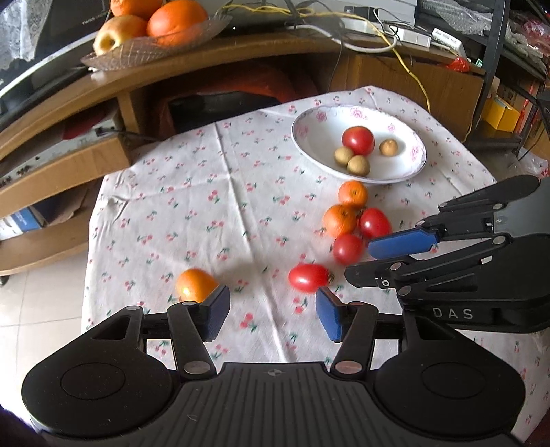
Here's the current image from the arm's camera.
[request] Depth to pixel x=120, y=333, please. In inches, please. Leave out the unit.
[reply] 2.9
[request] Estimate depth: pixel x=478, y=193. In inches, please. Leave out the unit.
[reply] 5.5
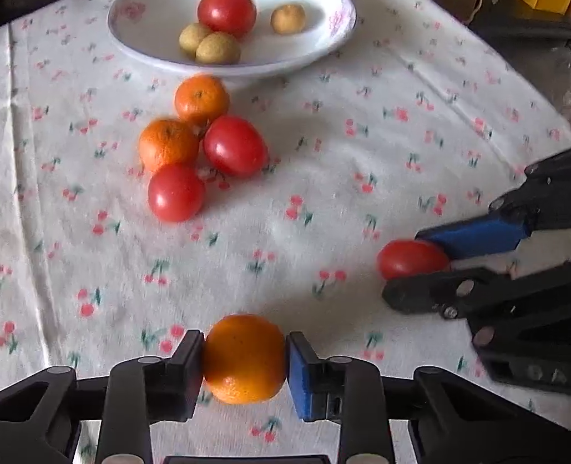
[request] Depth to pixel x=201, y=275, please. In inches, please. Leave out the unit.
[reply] 7.5
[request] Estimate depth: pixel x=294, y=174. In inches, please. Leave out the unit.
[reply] 9.0
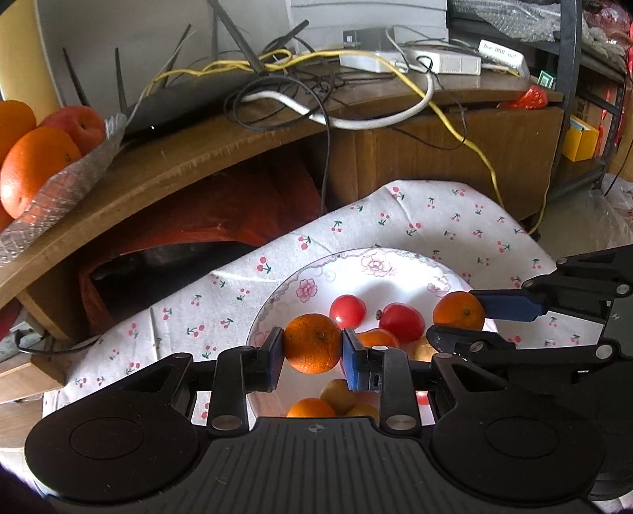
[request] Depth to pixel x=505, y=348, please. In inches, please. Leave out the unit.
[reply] 4.3
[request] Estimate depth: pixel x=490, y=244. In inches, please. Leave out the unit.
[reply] 10.6
